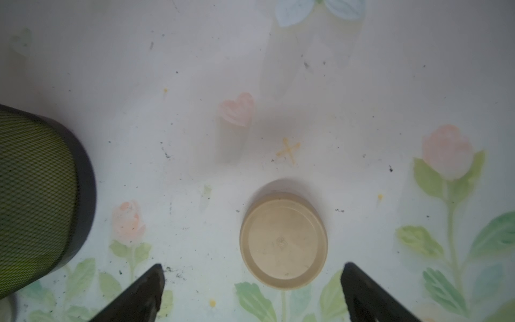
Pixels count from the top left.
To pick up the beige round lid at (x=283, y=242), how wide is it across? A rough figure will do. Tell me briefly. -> The beige round lid at (x=283, y=242) has a width of 0.08 meters.
